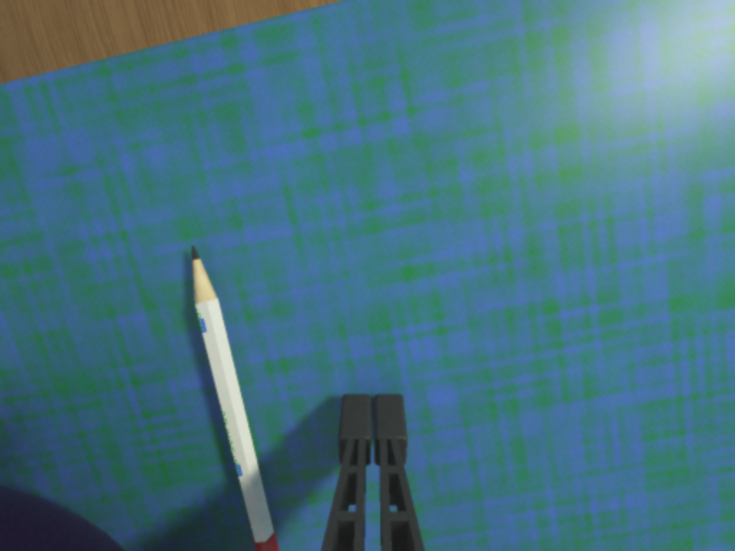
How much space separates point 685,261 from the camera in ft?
0.382

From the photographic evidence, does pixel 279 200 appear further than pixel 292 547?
No

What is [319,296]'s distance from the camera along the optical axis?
120 millimetres

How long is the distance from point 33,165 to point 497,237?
6.14 inches

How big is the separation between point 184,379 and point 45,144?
91mm

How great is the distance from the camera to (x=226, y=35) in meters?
0.107

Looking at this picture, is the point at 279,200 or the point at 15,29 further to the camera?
the point at 15,29

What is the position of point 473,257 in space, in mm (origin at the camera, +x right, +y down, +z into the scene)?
(36, -6, 117)

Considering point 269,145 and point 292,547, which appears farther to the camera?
point 292,547

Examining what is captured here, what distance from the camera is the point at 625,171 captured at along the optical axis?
11.2cm

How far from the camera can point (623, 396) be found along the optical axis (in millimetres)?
125

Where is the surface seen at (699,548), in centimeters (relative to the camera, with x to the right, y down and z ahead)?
(12.9, 10.6, 13.4)

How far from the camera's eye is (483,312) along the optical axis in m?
0.120

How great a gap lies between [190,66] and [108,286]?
7.9cm

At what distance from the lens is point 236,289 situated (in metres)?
0.120

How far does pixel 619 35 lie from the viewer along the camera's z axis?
106mm
